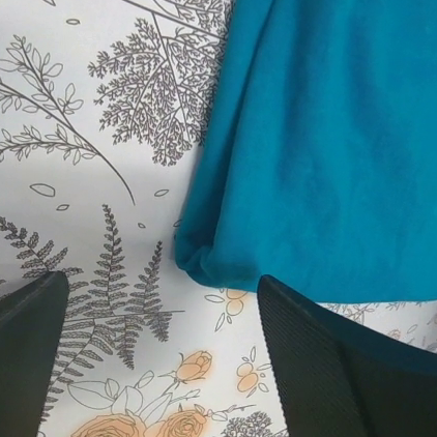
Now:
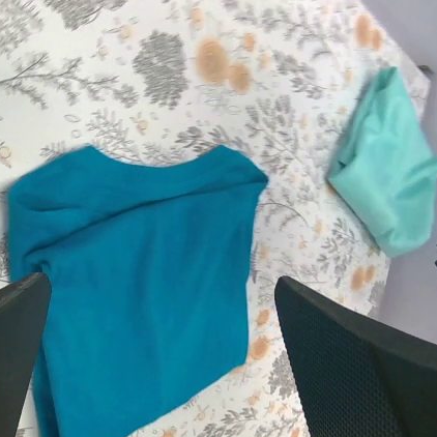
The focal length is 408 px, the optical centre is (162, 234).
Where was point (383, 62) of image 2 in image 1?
out of view
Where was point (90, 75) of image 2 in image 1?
out of view
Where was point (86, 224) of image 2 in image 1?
out of view
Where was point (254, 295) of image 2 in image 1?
out of view
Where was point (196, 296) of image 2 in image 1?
out of view
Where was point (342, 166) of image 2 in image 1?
out of view
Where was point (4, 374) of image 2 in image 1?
on the gripper
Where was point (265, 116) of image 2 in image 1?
out of view
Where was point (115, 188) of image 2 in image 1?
out of view
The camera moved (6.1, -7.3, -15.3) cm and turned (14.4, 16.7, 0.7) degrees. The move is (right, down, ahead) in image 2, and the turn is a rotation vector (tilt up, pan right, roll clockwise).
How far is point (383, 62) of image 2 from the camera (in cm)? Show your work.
In image 1: out of view, so can't triangulate
Depth by eye ~ 58.1 cm
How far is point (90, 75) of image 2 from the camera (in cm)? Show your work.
In image 1: out of view, so can't triangulate
Depth by eye ~ 30.3 cm
